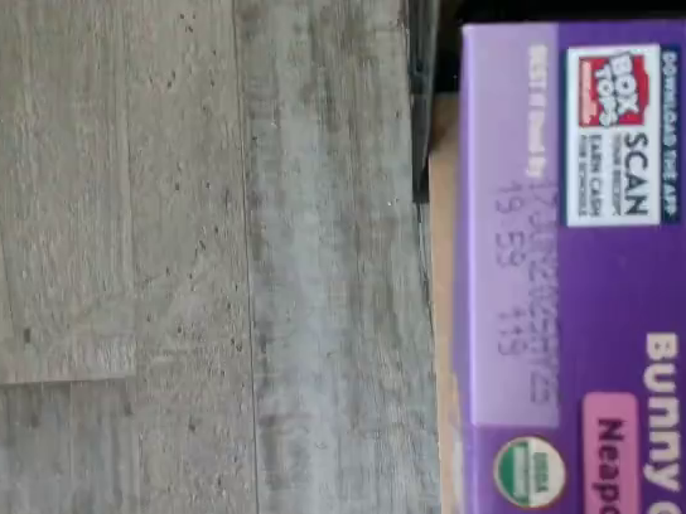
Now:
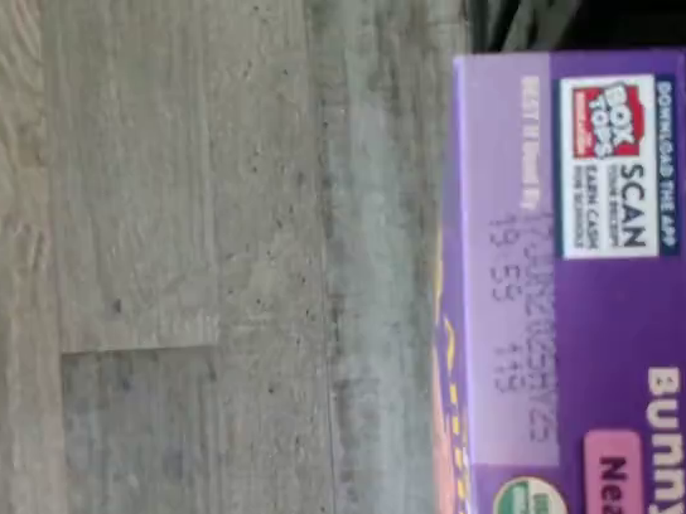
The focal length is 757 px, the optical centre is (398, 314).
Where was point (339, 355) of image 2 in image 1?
[267, 388]
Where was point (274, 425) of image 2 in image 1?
[194, 464]
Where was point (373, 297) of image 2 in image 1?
[305, 325]
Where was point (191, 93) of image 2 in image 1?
[110, 106]
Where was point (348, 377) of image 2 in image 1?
[277, 412]
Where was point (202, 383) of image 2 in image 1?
[116, 419]
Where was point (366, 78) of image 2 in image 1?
[298, 90]
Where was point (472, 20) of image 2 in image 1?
[411, 28]
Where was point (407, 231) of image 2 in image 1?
[342, 253]
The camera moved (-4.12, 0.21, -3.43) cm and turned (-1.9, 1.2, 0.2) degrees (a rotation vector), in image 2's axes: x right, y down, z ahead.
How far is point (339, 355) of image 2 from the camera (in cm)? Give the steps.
Match in image 1: (267, 388)
Lens distortion: small
Without the rotation = (267, 388) rotated by (1.9, -1.2, -0.2) degrees = (251, 363)
Parallax in x = 251 - 339 = -88 px
Pixels from centre = 251 - 398 = -147 px
Depth = (focal length * move right - pixels from centre * move ahead) / parallax = (757 * (-4.12) - (-147) * (-3.43)) / (-88) = (-3118.84 - 504.21) / (-88) = -3623.05 / (-88) = 41.2 cm
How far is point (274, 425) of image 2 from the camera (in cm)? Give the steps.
Match in image 1: (194, 464)
Lens distortion: small
Without the rotation = (194, 464) rotated by (1.9, -1.2, -0.2) degrees = (179, 440)
Parallax in x = 179 - 274 = -95 px
Pixels from centre = 179 - 398 = -219 px
Depth = (focal length * move right - pixels from centre * move ahead) / parallax = (757 * (-4.12) - (-219) * (-3.43)) / (-95) = (-3118.84 - 751.17) / (-95) = -3870.01 / (-95) = 40.7 cm
